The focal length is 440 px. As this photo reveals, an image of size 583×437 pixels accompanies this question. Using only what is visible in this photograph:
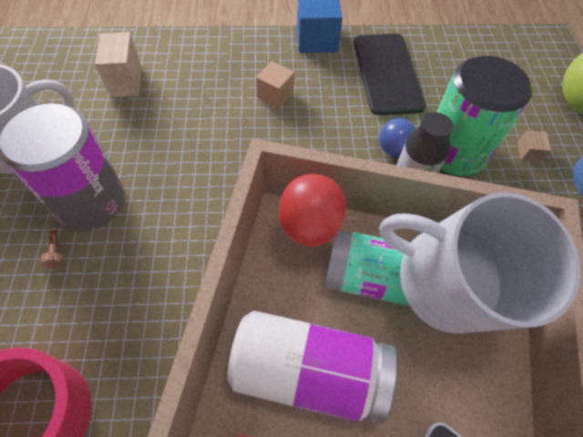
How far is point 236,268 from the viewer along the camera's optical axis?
0.409 m

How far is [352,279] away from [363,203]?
0.327 feet

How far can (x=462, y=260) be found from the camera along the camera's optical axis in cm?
37.0

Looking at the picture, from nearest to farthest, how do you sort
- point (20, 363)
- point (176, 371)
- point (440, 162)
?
point (176, 371), point (20, 363), point (440, 162)

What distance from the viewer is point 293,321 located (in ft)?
1.166

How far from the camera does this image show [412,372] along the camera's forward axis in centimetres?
38.5

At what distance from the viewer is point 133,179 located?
484 millimetres

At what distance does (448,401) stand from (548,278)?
138 mm

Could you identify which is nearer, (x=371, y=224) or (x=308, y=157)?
(x=308, y=157)

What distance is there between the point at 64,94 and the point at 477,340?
49.1 cm

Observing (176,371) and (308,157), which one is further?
(308,157)

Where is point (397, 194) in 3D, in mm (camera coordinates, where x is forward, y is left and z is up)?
(424, -102, 23)

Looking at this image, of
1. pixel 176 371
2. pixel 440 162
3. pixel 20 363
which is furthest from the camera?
pixel 440 162

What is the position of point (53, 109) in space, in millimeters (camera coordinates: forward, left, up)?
(387, 210, 96)

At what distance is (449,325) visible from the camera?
329 mm

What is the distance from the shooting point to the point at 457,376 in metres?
0.384

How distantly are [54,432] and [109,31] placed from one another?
50.9 centimetres

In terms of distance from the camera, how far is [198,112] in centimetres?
53.4

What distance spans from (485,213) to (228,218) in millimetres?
206

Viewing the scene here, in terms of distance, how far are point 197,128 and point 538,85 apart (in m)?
0.439

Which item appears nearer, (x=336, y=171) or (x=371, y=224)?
(x=336, y=171)

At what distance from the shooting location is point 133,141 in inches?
20.09

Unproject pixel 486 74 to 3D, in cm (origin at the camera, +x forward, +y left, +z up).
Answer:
(41.9, -18.6, 13.8)
